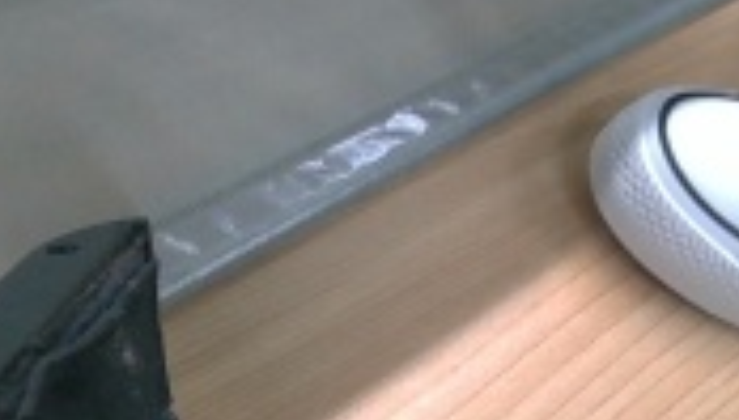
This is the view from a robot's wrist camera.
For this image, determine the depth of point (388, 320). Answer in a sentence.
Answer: From the viewpoint of this photo, point (388, 320) is 29.3 cm away.
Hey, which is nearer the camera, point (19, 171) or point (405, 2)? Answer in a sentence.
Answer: Out of point (19, 171) and point (405, 2), closest to the camera is point (19, 171).
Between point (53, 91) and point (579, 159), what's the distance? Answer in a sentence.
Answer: The segment joining point (53, 91) and point (579, 159) has a length of 18.7 cm.
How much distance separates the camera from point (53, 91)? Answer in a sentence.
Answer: In camera coordinates, point (53, 91) has a depth of 30.9 cm.
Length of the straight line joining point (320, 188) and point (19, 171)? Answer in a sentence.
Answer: The distance separating point (320, 188) and point (19, 171) is roughly 9.3 cm.
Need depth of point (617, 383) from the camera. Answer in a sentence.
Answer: In this image, the depth of point (617, 383) is roughly 29.9 cm.
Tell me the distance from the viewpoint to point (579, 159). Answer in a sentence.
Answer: Point (579, 159) lies at roughly 35.0 cm from the camera.
